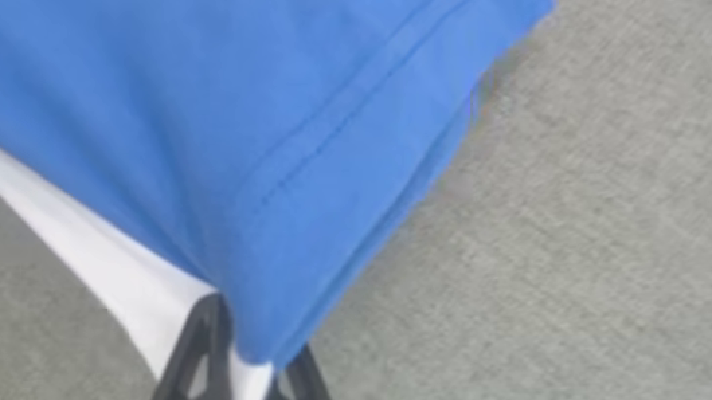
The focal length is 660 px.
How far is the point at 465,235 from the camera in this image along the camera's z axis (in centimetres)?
16.1

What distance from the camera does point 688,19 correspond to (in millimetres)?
187

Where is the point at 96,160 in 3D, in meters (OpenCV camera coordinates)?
(-0.055, -0.009, 0.135)

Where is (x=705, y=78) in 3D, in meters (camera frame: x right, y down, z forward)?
(0.082, -0.029, 0.180)

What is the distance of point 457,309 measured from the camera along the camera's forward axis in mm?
155

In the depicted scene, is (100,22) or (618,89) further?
(618,89)

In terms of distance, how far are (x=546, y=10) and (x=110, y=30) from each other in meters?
0.108

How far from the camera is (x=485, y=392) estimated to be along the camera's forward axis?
0.148 metres

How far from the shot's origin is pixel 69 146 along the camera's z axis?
137 mm

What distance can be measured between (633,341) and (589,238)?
0.079 ft

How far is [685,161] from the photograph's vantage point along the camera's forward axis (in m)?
0.171

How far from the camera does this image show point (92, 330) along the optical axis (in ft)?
0.511

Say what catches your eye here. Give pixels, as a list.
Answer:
- stitched blue hem (376, 95)

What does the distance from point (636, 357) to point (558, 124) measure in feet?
0.186

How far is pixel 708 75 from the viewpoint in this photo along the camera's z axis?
181 mm

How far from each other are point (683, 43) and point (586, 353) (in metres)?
0.084
